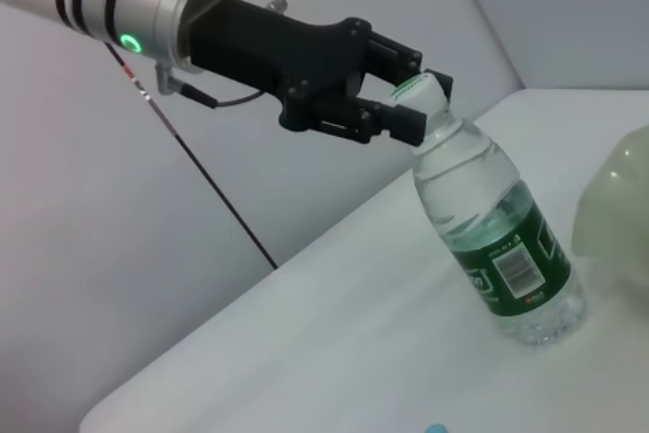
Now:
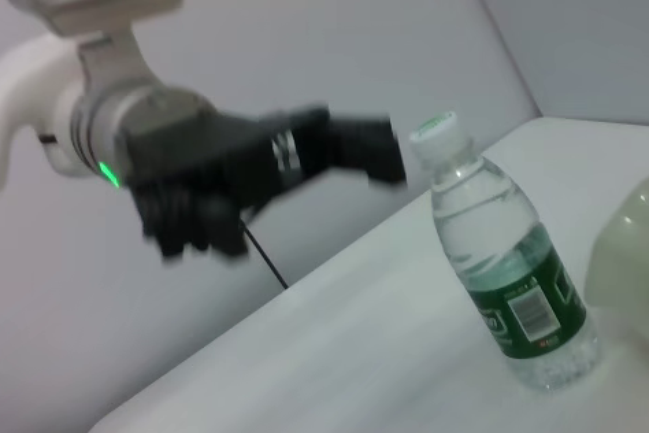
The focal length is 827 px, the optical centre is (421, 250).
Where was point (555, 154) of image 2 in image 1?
[538, 122]
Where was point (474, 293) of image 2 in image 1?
[458, 254]
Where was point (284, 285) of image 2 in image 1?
[274, 266]
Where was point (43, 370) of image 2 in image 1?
[36, 358]
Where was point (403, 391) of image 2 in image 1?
[397, 355]
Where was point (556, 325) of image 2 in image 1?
[541, 280]
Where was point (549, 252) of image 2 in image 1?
[531, 209]
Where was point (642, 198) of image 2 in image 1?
[626, 153]
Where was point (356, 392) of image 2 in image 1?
[351, 360]
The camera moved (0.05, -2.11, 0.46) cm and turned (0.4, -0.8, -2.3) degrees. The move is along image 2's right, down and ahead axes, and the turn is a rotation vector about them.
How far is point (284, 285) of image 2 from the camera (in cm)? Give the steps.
Same point in image 1: (274, 266)
Lens distortion: small
With the camera's turn undone = (274, 266) rotated by (-0.4, 0.8, 2.3) degrees = (285, 266)
Parallax in y = 266 - 285 = -19 px
Pixels from centre = 266 - 250 = 16 px
Depth = (focal length · move down - pixels from centre · move ahead) / parallax = (827 · (-2.11) - 16 · 0.46) / (-19) = (-1744.97 - 7.36) / (-19) = -1752.33 / (-19) = 92.2 cm
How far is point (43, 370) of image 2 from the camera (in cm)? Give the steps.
Same point in image 1: (36, 358)
Lens distortion: small
With the camera's turn undone = (36, 358) rotated by (-0.4, 0.8, 2.3) degrees = (46, 348)
Parallax in y = 348 - 370 = -22 px
Pixels from centre = 348 - 250 = 98 px
Depth = (focal length · move down - pixels from centre · move ahead) / parallax = (827 · (-2.11) - 98 · 0.46) / (-22) = (-1744.97 - 45.08) / (-22) = -1790.05 / (-22) = 81.4 cm
